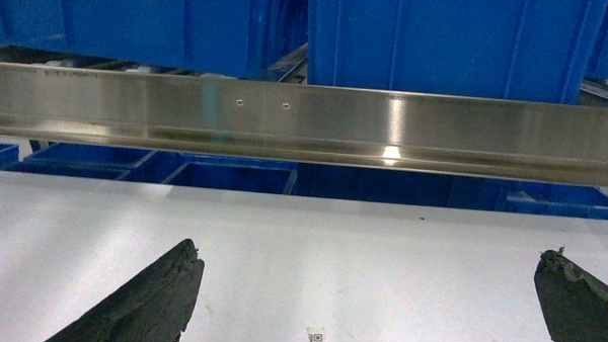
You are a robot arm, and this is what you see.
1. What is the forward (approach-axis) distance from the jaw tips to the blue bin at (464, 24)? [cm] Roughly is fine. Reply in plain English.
40 centimetres more.
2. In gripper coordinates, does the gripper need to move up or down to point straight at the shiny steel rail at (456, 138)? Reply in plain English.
It's down.
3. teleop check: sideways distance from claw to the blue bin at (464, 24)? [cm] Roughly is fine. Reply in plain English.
Estimate: 13 centimetres right.
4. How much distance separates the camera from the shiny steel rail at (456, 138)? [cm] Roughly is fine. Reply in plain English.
Maybe 45 centimetres.
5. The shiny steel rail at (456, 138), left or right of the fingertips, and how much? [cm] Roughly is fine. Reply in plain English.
12 centimetres right, roughly.
